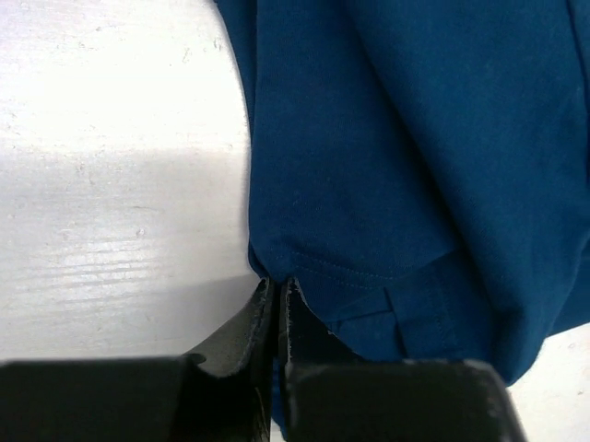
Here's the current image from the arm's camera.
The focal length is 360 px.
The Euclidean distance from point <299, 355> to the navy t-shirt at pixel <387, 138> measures 3.7 in.
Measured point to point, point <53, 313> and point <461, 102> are 6.7 in apart.
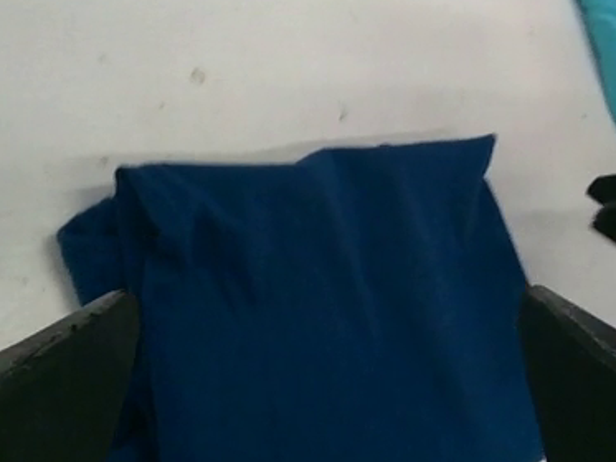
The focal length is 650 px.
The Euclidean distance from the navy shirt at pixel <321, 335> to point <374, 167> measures 3.8 in.
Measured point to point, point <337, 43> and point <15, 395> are 12.5 in apart.
